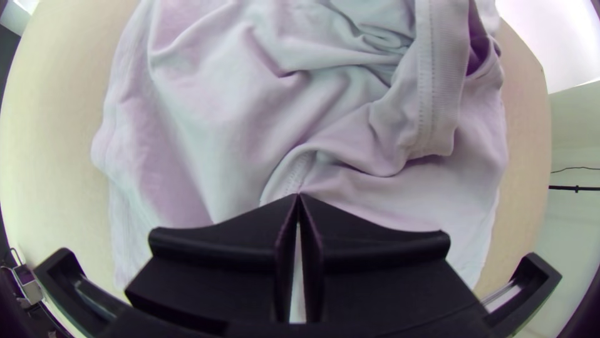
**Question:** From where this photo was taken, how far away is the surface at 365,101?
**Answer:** approximately 0.126 metres

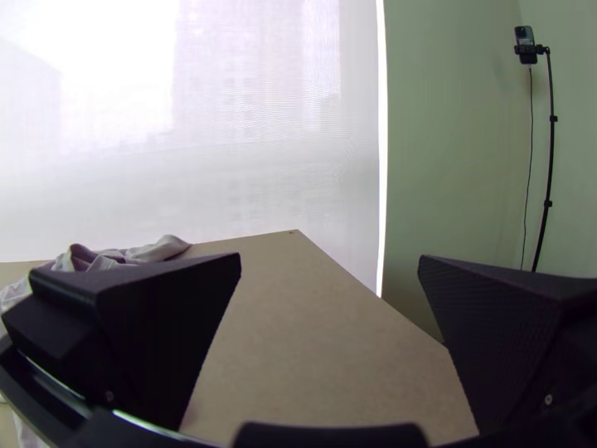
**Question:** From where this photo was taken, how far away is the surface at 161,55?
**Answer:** approximately 0.457 metres

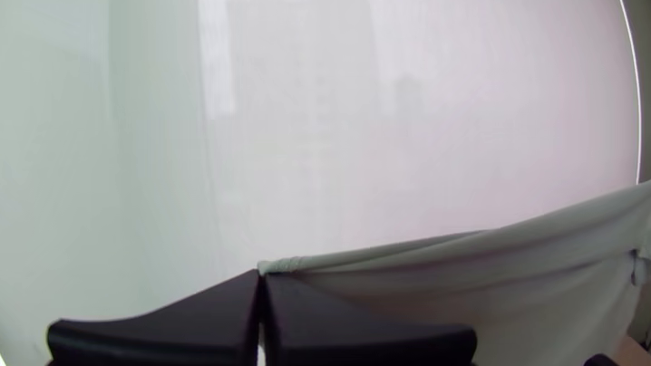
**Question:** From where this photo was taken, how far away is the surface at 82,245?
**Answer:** approximately 0.348 metres

